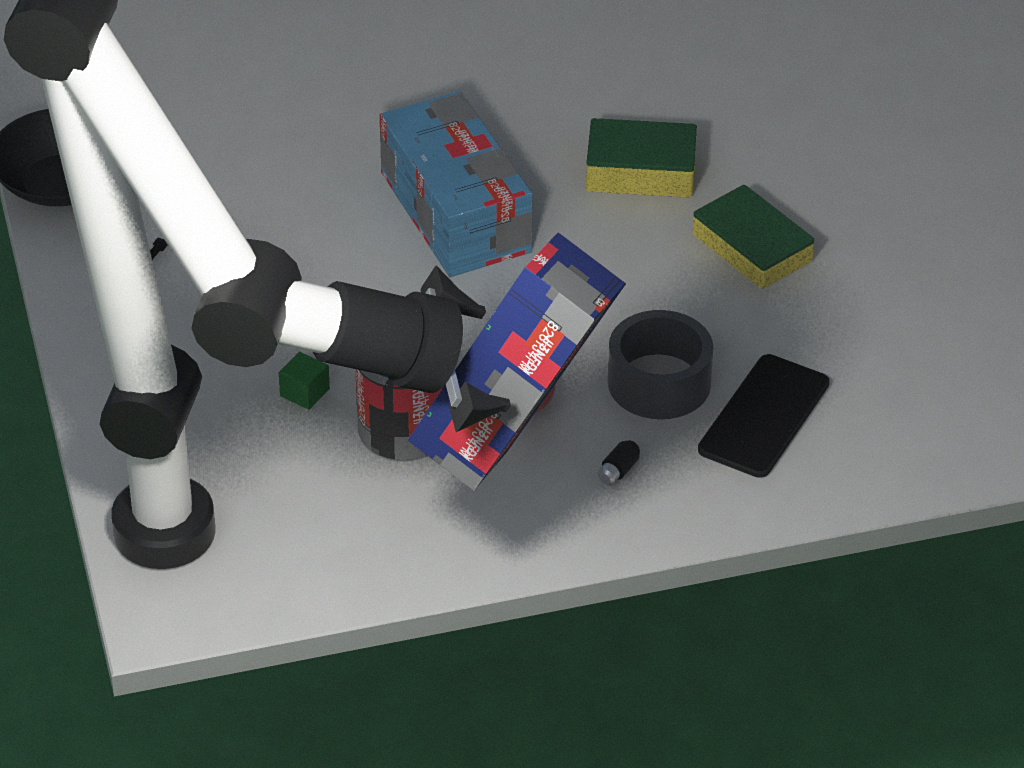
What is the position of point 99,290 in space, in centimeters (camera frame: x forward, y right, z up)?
(272.0, -33.9, 7.7)

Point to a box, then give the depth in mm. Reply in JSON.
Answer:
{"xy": [456, 183], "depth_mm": 3172}

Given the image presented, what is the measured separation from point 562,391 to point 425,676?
0.717 meters

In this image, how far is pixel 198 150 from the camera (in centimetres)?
332.6

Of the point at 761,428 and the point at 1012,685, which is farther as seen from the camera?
the point at 1012,685

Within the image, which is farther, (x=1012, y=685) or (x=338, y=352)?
(x=1012, y=685)

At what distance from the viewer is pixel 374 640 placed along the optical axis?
288.9 centimetres

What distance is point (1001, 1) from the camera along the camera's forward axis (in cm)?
350.3

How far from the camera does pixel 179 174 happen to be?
2558 millimetres

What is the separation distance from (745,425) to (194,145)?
0.669 meters

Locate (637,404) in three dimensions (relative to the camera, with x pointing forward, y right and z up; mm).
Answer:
(3050, 116, -19)

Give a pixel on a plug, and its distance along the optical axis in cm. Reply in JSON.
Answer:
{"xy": [619, 462], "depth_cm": 298.5}

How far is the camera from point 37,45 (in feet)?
8.297

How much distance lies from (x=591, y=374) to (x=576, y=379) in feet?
0.051

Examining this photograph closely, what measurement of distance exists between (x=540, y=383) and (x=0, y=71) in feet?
3.211

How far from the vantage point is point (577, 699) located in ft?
12.084

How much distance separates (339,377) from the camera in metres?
3.094

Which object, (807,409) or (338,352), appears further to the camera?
(807,409)

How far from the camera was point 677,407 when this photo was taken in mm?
3048
